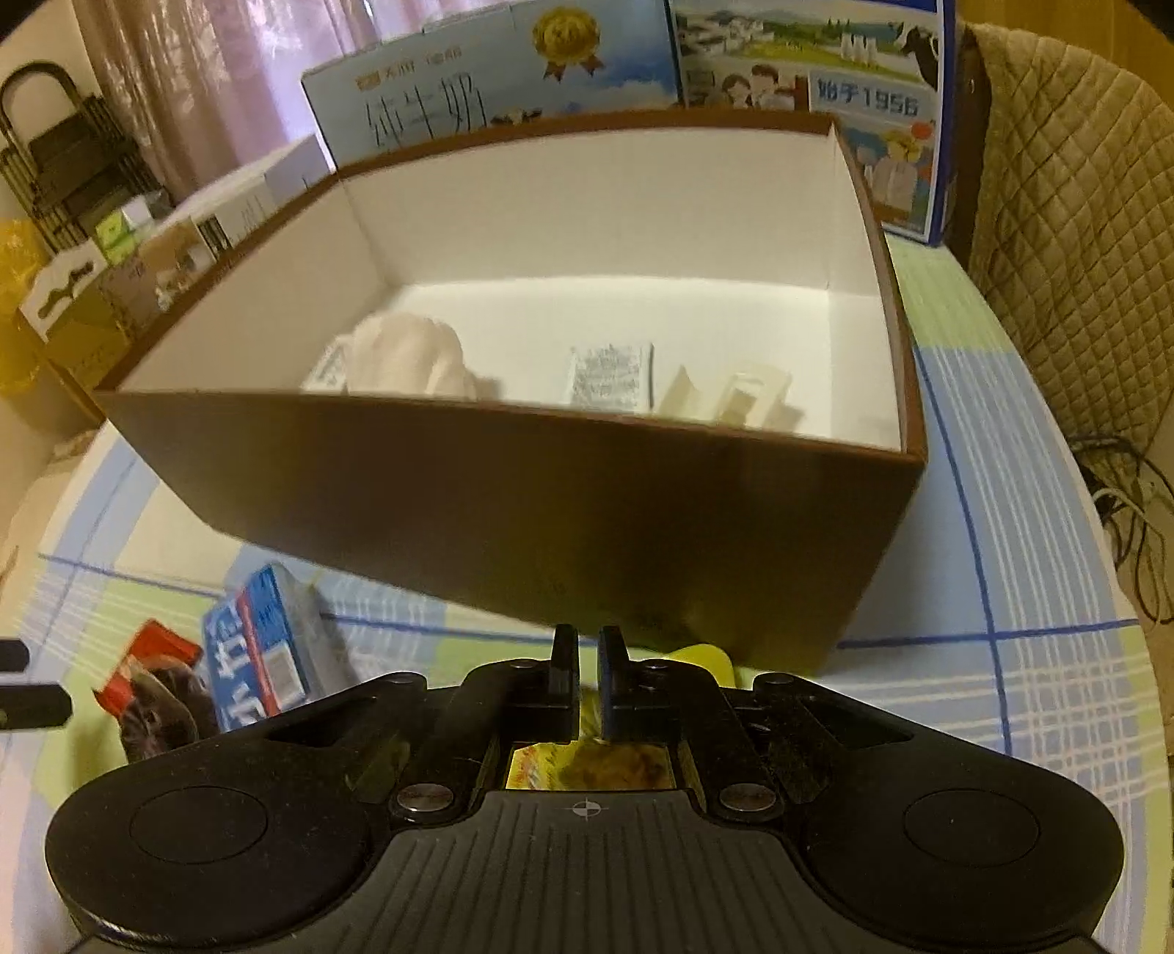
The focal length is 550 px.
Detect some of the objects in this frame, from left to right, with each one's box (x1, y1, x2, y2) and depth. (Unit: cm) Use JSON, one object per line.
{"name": "red packet", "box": [94, 619, 203, 719], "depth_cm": 22.1}
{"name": "brown open box", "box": [99, 111, 927, 671], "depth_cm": 29.8}
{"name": "blue toothpaste box", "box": [203, 563, 350, 731], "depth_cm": 18.8}
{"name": "blue milk carton box", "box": [302, 0, 679, 166], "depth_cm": 29.1}
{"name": "white printed packet", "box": [564, 343, 652, 414], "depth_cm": 27.2}

